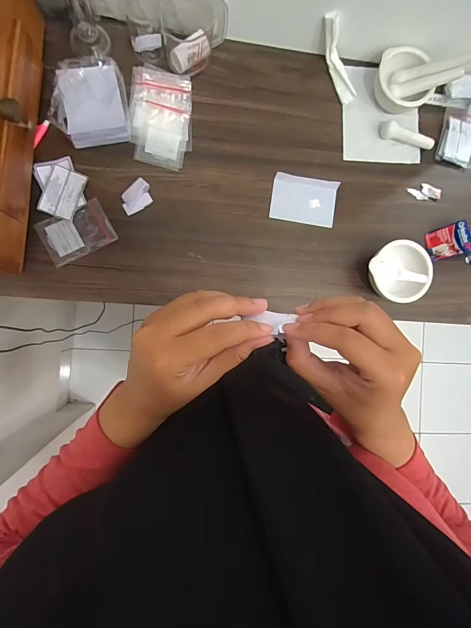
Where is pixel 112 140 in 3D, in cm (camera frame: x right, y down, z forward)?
(-18.8, -26.5, 48.2)

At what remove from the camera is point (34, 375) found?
0.886 metres

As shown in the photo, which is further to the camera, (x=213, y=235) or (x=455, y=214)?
(x=455, y=214)

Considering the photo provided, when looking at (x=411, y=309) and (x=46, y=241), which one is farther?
(x=411, y=309)

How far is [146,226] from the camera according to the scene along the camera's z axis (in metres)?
0.504

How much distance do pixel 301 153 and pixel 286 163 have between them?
32mm

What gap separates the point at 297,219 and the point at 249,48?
0.297 meters

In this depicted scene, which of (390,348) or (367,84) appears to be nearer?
(390,348)

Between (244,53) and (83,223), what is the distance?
38.8cm

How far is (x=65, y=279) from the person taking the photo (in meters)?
0.483

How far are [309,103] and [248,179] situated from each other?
0.557 ft

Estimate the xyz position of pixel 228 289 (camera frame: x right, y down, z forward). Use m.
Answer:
(-0.012, -0.040, 0.519)

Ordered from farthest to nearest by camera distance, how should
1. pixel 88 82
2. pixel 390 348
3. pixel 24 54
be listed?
pixel 88 82, pixel 24 54, pixel 390 348

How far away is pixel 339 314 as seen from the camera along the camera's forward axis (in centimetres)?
19.6

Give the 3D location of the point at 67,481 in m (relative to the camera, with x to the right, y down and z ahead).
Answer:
(-0.131, 0.130, 0.245)

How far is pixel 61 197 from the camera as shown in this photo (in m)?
0.475

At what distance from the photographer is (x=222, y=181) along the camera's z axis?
522mm

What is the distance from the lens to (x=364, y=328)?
0.191 m

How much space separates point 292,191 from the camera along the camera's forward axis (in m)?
0.530

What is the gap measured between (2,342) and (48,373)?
0.845 ft

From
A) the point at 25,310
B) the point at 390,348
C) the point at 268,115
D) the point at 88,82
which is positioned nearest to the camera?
the point at 390,348

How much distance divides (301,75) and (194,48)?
186mm

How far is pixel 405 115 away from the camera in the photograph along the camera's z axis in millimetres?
562
